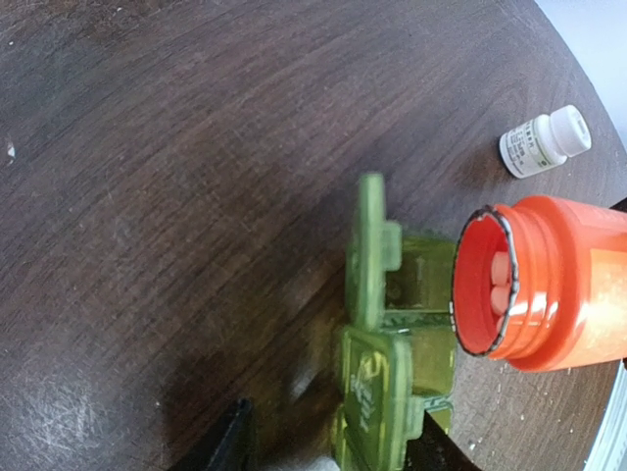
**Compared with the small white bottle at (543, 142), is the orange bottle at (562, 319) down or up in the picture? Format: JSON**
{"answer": "down"}

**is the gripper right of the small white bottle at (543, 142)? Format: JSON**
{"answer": false}

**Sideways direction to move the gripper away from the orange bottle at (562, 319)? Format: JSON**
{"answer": "left"}

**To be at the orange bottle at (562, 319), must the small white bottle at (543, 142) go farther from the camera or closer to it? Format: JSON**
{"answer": "closer"}

